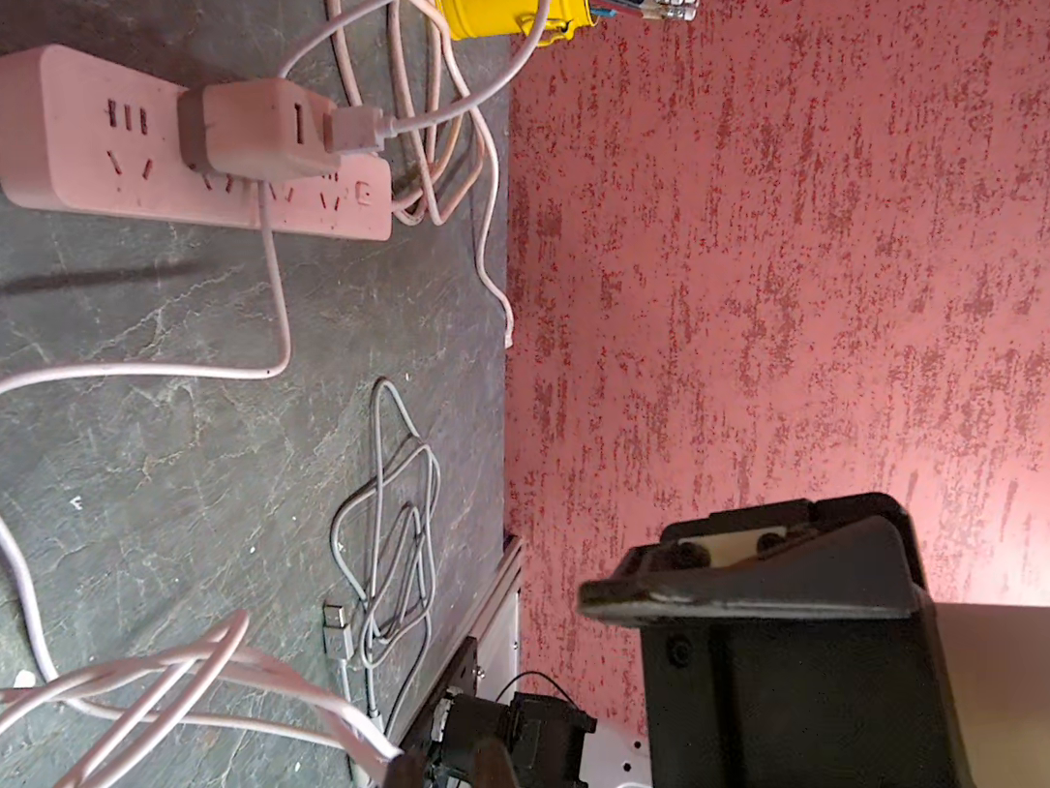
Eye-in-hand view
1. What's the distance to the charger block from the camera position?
Maybe 22.4 centimetres.
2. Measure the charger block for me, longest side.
It measures roughly 5.5 centimetres.
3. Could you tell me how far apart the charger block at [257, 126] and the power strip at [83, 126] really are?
About 5.3 centimetres, straight-line.
